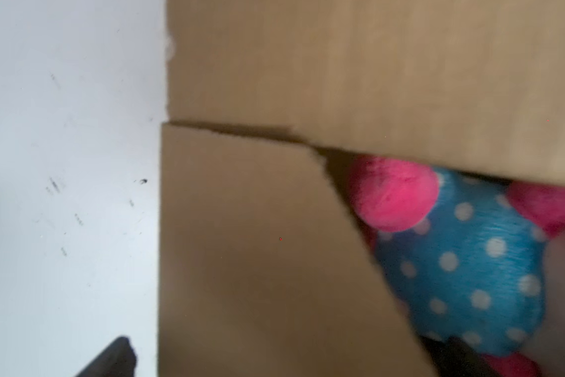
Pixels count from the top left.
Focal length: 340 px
The end effector reaches the box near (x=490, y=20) with its fingertips after moving 3.3 centimeters right, 8.2 centimeters up and 0.6 centimeters back.
